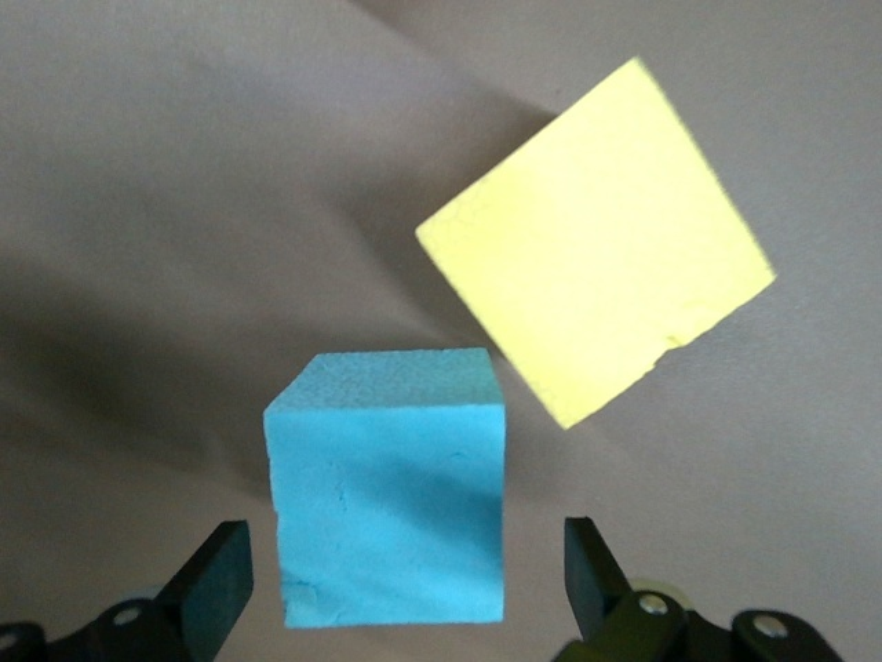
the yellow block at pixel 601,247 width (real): 5.8 cm
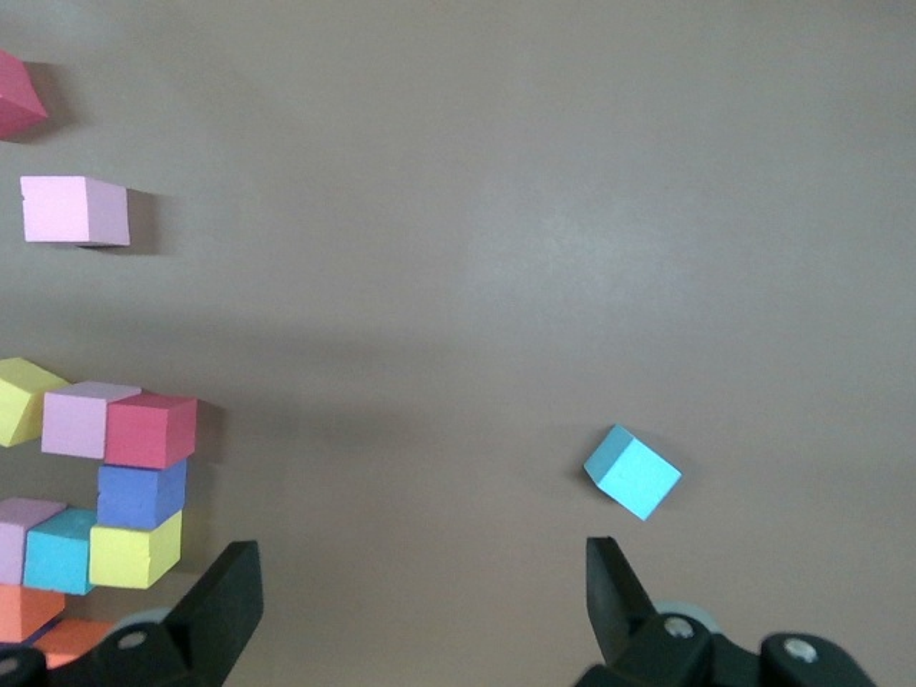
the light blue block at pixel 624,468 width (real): 7.7 cm
